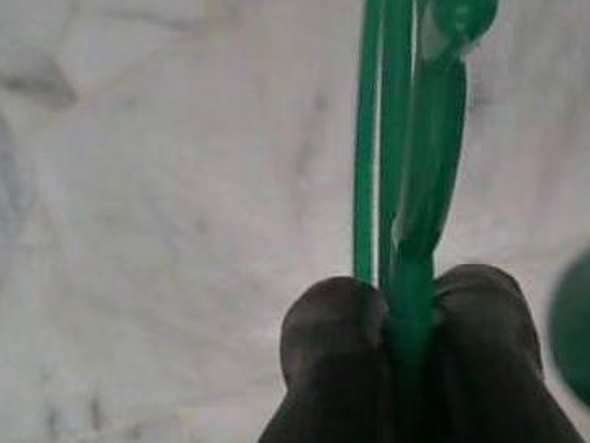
How much further from the camera does the point at column 166, row 310 appear to be than the point at column 510, row 25? Roughly is fine.
Answer:
8 in
What distance is the point at column 477, row 176 from the camera at? Roughly is fine.
Answer:
25 in
Given 20 in, is the point at column 248, row 107 nearer the camera than that? True or false?
Answer:
false
The point at column 69, row 337 or the point at column 320, row 256, which one's closer?
Answer:
the point at column 320, row 256
Depth of the point at column 290, row 281 from the viewer? Roughly is fine.
Answer:
29 in
What is the true 3D distance from the point at column 248, row 107 to the point at column 290, row 281? Roughly is fine.
Answer:
8 in
